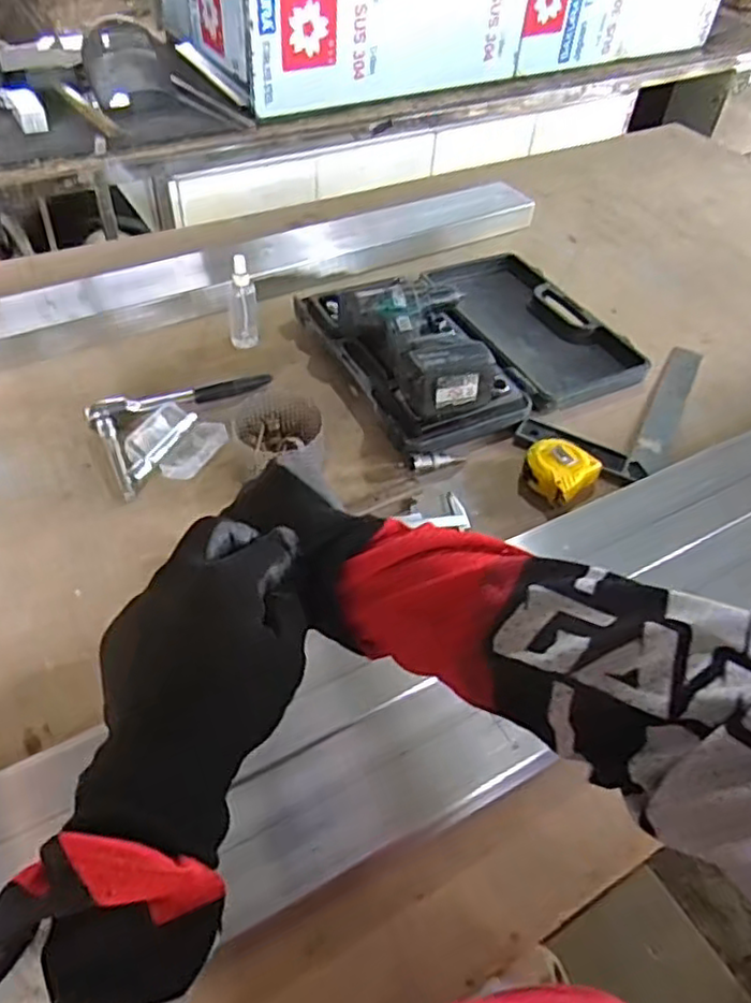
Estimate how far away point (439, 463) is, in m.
0.912
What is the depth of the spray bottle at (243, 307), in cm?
104.0
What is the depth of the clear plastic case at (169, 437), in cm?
89.5
